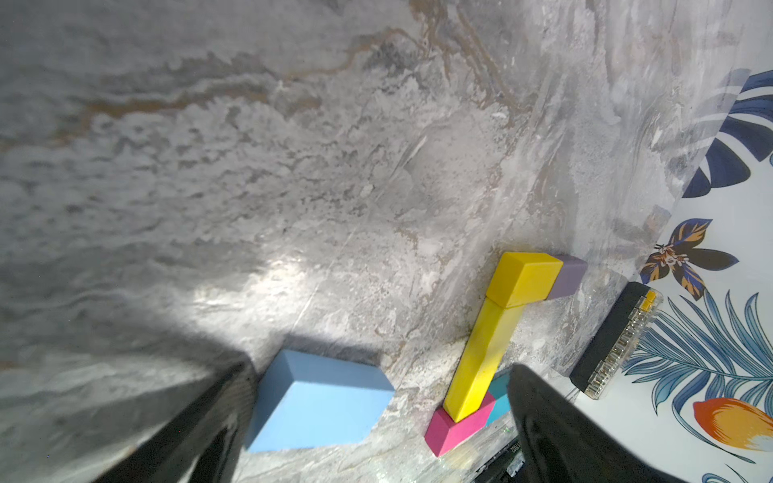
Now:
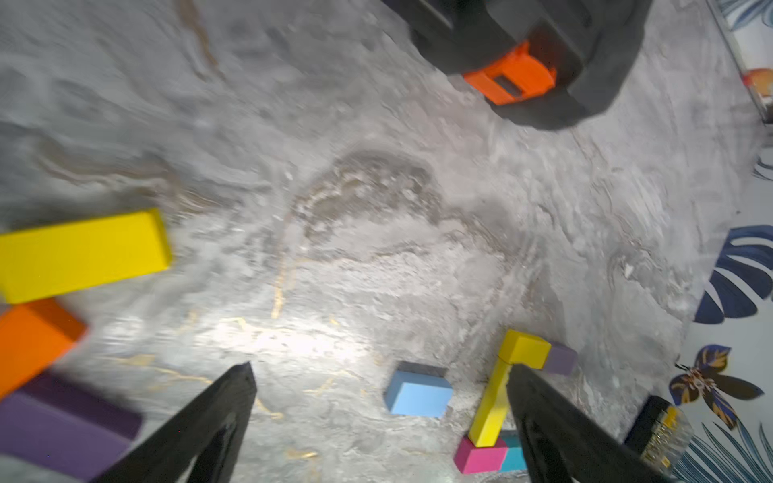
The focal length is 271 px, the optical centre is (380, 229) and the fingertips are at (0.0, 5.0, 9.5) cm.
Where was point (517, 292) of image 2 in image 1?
[523, 187]
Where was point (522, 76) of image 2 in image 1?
out of view
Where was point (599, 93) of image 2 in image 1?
out of view
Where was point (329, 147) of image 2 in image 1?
out of view
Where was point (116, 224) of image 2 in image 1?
out of view
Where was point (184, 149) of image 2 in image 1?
out of view
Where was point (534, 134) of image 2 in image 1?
out of view
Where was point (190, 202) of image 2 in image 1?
out of view
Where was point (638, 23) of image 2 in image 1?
out of view
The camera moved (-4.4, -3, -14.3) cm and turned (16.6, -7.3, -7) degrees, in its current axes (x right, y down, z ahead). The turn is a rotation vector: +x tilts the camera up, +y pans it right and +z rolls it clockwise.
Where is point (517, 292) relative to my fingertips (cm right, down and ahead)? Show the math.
In image 1: (523, 187)
Lens distortion: small
Without the rotation = (523, 187) rotated by (-16.6, 7.3, 7) degrees = (571, 287)
Shift in x = 571 - 517 = 54 px
Pixels from centre = 571 - 380 = 191 px
Depth = (focal length * move right - pixels from centre * move ahead) / shift = (271 * (-4.4) - 191 * (-14.3)) / 54 = (-1192.4 - (-2731.3)) / 54 = 1538.9 / 54 = 28.5 cm
Right of the camera: about 14.4 cm
Down from the camera: about 6.2 cm
Offset = (right, down, depth) - fingertips = (14.4, 6.2, 28.5) - (0.0, 5.0, 9.5) = (14.4, 1.2, 19.0) cm
Would the fingertips close on that exact spot? no
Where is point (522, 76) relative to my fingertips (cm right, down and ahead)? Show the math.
In image 1: out of view, so can't triangulate
Depth: about 16.1 cm
Right of the camera: about 8.5 cm
Down from the camera: about -8.5 cm
Offset = (right, down, depth) - fingertips = (8.5, -8.5, 16.1) - (0.0, 5.0, 9.5) = (8.5, -13.5, 6.6) cm
Would the fingertips close on that exact spot? no
